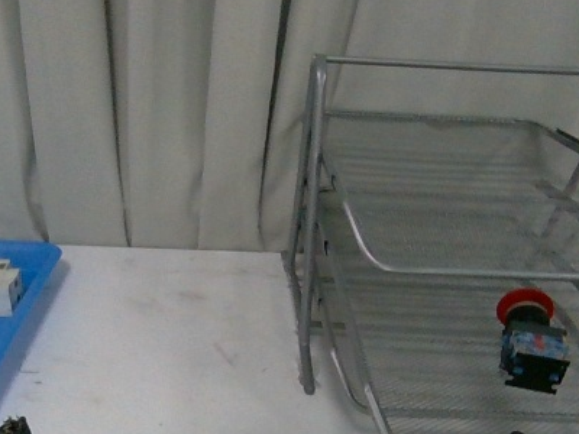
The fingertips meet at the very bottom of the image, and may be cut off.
fingertip plane to the button seen at (531, 343) (millimeters):
235
the button seen at (531, 343) lateral offset from the gripper axis (millimeters):
right: 206
